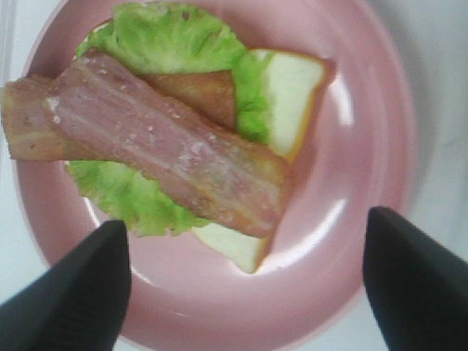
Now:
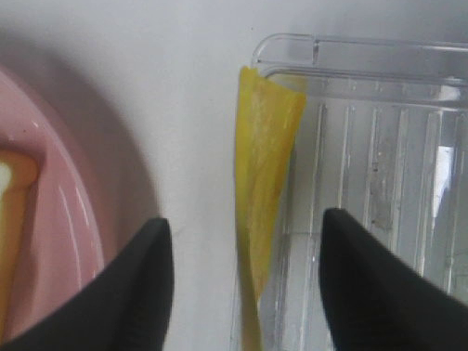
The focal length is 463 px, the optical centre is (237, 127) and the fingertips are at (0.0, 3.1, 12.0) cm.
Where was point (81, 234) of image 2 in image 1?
[365, 133]
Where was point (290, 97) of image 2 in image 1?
out of view
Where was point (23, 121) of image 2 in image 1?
[323, 31]
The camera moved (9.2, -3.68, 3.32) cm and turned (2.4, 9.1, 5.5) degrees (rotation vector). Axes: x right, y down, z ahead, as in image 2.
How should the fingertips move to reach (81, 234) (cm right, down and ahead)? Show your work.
Match in image 1: (365, 133)
Lens distortion: small
With the camera's turn undone = (365, 133) rotated by (-2.4, -9.1, -5.5) degrees = (290, 143)
Shift in x = 290 - 81 = 209 px
Pixels from centre = 290 - 237 = 53 px
Depth = (focal length * move right - pixels from centre * move ahead) / shift = (463 * 9.2 - 53 * 3.32) / 209 = (4259.6 - 175.96) / 209 = 4083.64 / 209 = 19.5 cm
Right of the camera = (x - centre x) * depth / focal length = (81 - 237) * 19.5 / 463 = -6.6 cm
Down from the camera = (y - centre y) * depth / focal length = (234 - 127) * 19.5 / 463 = 4.5 cm
From the fingertips = (right, down, depth) - fingertips = (-6.6, 4.5, 19.5) - (0.0, 3.1, 12.0) = (-6.6, 1.4, 7.5) cm
Between the fingers? no
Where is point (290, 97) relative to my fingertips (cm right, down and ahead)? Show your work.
Match in image 1: out of view, so can't triangulate
Estimated depth ≈ 17.9 cm
Right of the camera = (x - centre x) * depth / focal length = (290 - 237) * 17.9 / 463 = 2.0 cm
Down from the camera = (y - centre y) * depth / focal length = (97 - 127) * 17.9 / 463 = -1.2 cm
From the fingertips = (right, down, depth) - fingertips = (2.0, -1.2, 17.9) - (0.0, 3.1, 12.0) = (2.0, -4.3, 5.9) cm
Between the fingers? no
